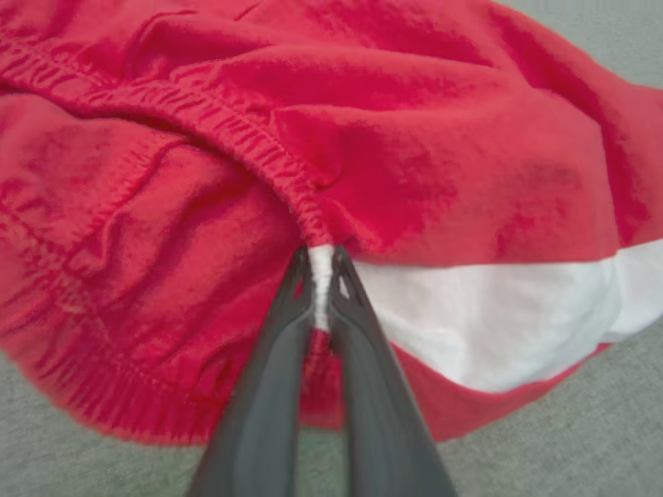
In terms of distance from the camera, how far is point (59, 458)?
0.09 meters

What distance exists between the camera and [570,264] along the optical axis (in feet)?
0.31

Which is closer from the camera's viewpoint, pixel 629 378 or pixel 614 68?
pixel 629 378

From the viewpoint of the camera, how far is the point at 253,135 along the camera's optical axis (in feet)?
0.32

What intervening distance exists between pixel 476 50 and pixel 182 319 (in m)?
0.14

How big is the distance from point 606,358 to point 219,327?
14.2cm

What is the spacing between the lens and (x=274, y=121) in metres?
0.10

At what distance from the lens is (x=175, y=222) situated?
0.305 ft

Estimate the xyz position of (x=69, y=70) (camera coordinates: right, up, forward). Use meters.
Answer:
(-0.082, 0.056, 0.096)

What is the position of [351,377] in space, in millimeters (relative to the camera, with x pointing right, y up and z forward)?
(4, -25, 68)

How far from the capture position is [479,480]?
106 mm

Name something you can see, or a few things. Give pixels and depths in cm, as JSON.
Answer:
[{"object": "garment", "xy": [420, 138], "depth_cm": 9.3}]

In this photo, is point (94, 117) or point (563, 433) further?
point (563, 433)

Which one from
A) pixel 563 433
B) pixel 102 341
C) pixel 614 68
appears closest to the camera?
pixel 102 341

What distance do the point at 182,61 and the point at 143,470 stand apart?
12.7 cm

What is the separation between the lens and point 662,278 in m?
0.13

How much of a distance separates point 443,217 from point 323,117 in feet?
0.15

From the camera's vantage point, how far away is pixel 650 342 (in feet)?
0.45
